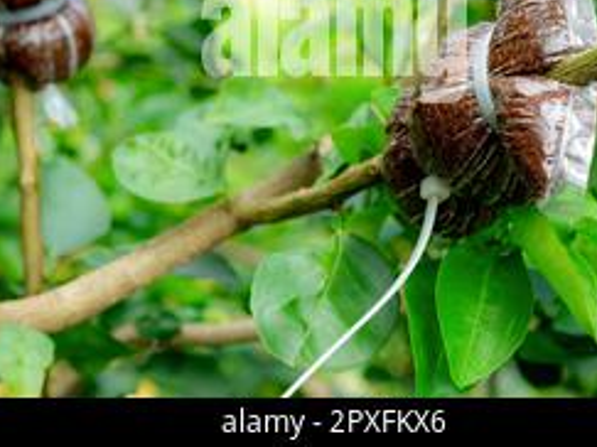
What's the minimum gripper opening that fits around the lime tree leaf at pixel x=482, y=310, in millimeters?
32mm

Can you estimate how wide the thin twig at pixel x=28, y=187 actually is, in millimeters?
8mm

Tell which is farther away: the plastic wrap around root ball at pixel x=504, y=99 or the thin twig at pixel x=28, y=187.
the thin twig

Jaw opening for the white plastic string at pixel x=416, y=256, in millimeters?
3mm

